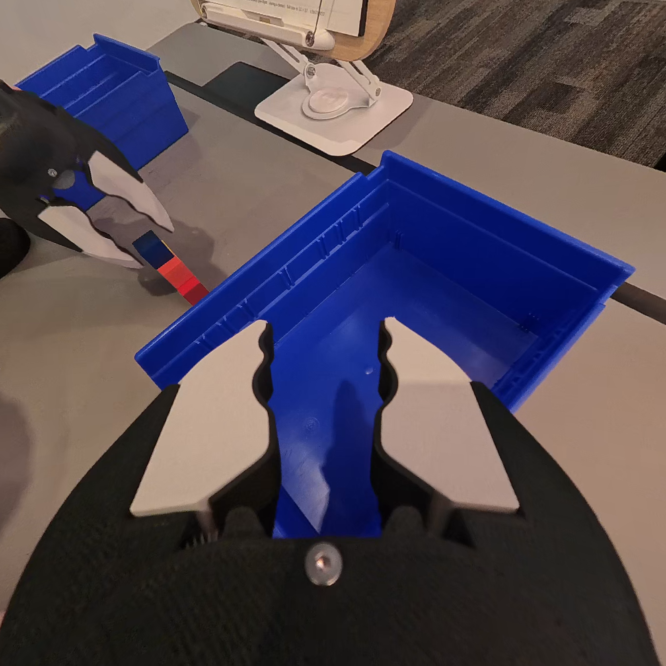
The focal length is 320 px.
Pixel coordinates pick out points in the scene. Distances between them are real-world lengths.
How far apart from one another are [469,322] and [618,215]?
20.4cm

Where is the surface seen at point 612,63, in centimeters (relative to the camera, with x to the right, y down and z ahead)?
(130.4, -125.1, 153.6)

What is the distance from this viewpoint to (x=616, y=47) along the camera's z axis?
1.585 metres

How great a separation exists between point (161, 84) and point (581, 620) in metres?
0.669

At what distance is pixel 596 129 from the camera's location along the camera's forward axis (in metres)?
1.367

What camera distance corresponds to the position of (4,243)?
0.471 meters

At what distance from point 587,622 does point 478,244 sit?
0.906 ft

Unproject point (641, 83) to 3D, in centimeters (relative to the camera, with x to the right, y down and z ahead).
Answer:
(135.1, -108.7, 144.2)

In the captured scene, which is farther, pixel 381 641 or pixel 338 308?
pixel 338 308

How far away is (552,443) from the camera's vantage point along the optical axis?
259 millimetres

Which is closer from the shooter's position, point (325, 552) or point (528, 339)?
point (325, 552)

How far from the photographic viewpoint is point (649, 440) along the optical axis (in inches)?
9.83

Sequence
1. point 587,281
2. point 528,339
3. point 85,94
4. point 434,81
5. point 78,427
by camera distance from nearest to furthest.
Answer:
point 587,281, point 528,339, point 78,427, point 85,94, point 434,81

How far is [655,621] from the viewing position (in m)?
0.205

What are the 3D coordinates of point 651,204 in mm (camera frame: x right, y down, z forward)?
(334, -134, 342)

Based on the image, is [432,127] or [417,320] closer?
[417,320]

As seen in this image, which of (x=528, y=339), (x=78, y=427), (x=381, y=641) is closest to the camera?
(x=381, y=641)

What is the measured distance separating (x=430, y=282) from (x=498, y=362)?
105mm

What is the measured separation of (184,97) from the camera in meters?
0.612

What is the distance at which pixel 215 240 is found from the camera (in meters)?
0.429

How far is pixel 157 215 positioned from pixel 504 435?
1.168 ft

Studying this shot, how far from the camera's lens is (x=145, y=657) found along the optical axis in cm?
4.0

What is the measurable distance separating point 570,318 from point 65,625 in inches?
11.80
